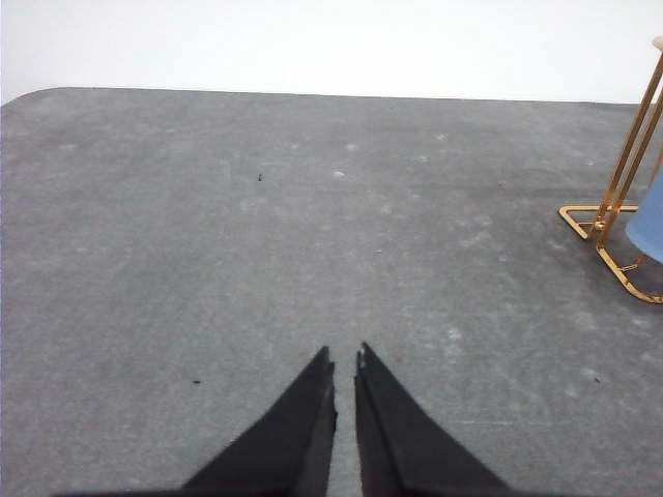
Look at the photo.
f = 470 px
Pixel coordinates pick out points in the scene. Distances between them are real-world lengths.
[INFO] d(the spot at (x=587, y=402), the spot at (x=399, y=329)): 0.11 m
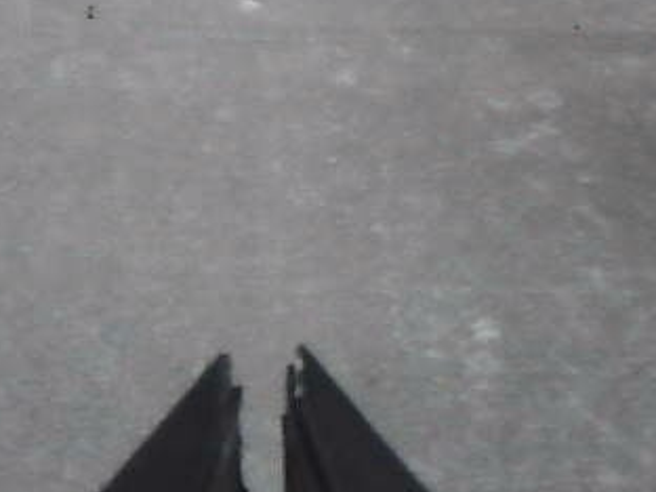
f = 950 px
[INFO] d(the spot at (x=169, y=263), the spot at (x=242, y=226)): 0.03 m
